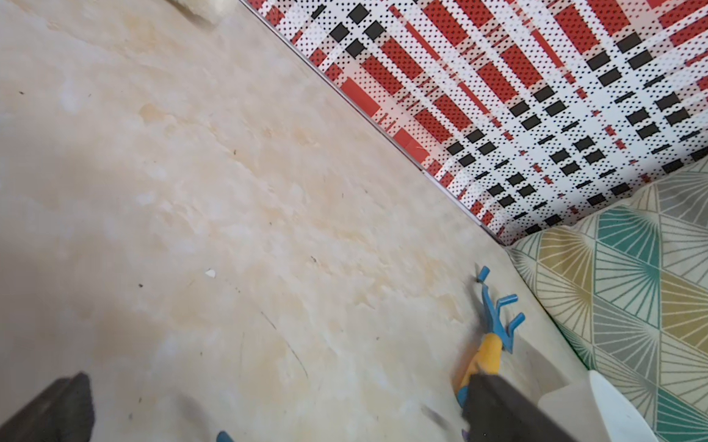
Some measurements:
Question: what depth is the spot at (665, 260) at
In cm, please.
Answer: The spot at (665, 260) sits about 62.8 cm away.

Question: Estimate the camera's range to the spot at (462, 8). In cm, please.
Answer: Close to 52.0 cm.

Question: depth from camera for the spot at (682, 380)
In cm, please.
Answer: I'd say 64.0 cm.

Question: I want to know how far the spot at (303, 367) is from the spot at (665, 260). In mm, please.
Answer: About 557 mm, straight-line.

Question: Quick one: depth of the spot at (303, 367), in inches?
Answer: It's 10.7 in away.

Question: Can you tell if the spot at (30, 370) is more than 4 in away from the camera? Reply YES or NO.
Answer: YES.

